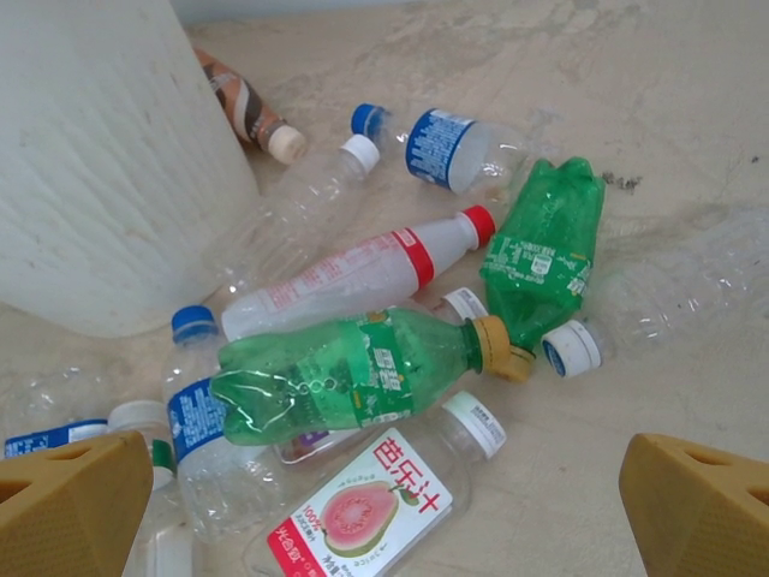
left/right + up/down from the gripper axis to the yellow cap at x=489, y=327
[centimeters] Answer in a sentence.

The in-plane displacement from the gripper axis to the yellow cap at x=489, y=327 amounts to 5.7 centimeters right and 6.5 centimeters down.

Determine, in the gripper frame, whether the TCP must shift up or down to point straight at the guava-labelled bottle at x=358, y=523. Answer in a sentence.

For pointing at the guava-labelled bottle at x=358, y=523, the required vertical shift in the end effector's frame is down.

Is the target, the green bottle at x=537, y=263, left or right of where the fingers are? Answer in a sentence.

The side of the gripper that the green bottle at x=537, y=263 is on is the right.

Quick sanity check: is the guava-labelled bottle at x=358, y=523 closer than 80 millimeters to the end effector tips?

no

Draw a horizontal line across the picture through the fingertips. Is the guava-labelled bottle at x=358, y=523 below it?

Yes.

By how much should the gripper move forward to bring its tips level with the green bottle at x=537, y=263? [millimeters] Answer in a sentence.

The gripper's remaining advance to be level with the green bottle at x=537, y=263 is 218 millimeters.

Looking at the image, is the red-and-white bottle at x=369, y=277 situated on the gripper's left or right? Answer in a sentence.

To reach the red-and-white bottle at x=369, y=277, the hand has to go left.

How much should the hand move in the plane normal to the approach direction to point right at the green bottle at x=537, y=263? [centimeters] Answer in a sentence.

The sideways and vertical offset from the gripper's axis to the green bottle at x=537, y=263 is 9.9 centimeters right and 5.5 centimeters down.

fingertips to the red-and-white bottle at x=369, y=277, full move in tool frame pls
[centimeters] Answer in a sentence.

Using the gripper's own axes, the move from the fingertips to the red-and-white bottle at x=369, y=277 is 1.2 centimeters left, 6.5 centimeters down and 21.7 centimeters forward.

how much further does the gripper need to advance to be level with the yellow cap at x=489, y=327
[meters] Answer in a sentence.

Depth-wise, along the approach, the yellow cap at x=489, y=327 lies in front of the fingers by 0.154 meters.

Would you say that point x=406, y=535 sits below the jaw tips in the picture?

Yes.

